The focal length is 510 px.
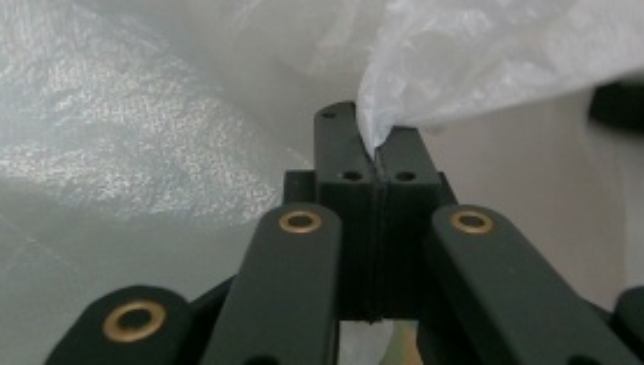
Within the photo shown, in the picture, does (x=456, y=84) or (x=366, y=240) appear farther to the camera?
(x=456, y=84)

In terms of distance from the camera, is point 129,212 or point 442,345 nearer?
point 442,345

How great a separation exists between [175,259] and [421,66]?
0.11 metres

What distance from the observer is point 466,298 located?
6.5 cm

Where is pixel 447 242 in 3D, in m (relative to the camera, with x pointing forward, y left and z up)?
(0.073, -0.018, -0.009)

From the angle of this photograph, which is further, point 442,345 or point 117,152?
point 117,152

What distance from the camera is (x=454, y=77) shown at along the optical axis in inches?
4.58

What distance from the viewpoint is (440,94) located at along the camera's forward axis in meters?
0.12

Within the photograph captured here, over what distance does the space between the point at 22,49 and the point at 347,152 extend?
0.443 ft

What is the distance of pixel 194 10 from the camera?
0.545 feet

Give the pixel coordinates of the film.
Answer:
(66, 115)

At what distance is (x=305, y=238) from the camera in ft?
0.24

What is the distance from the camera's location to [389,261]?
8.9 centimetres

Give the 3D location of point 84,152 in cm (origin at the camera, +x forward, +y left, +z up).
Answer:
(17.0, 8.0, 1.0)

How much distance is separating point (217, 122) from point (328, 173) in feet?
0.32

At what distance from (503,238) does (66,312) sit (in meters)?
0.15

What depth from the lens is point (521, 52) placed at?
0.405ft

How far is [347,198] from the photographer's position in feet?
0.28
